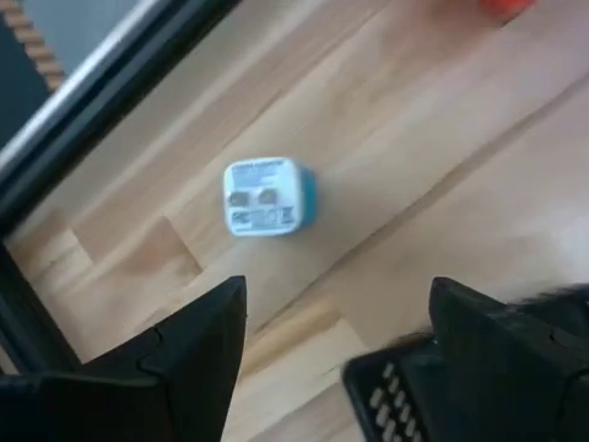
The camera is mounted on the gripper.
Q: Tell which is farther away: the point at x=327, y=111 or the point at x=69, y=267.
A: the point at x=69, y=267
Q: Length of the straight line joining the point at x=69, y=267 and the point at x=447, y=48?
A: about 27.1 centimetres
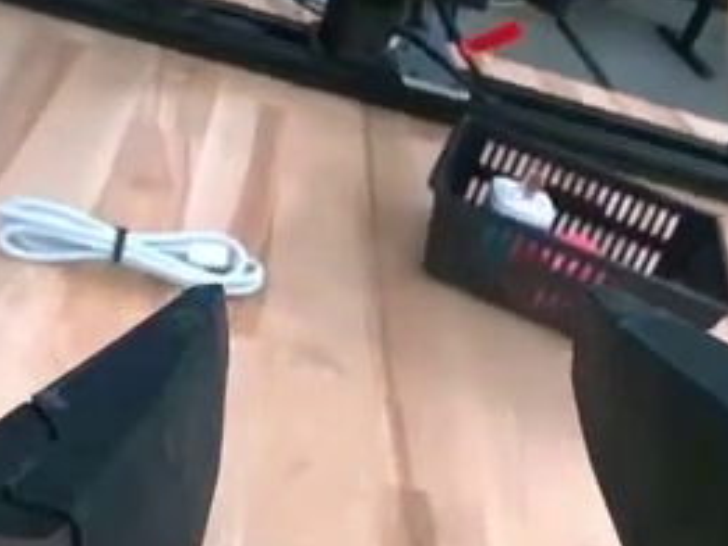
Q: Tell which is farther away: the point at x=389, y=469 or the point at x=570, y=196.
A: the point at x=570, y=196
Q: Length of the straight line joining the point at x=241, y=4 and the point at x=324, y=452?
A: about 40.7 centimetres
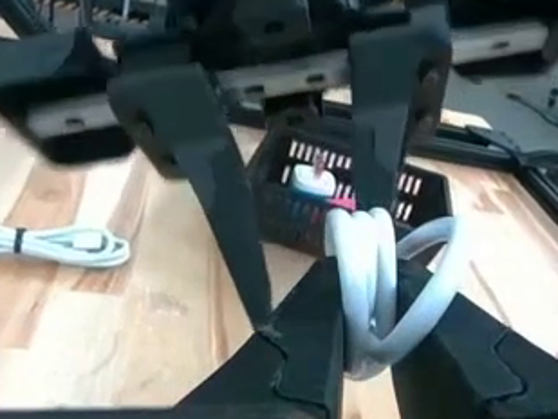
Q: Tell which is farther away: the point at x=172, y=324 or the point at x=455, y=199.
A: the point at x=455, y=199
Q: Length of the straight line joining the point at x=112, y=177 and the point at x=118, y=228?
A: about 6.7 centimetres
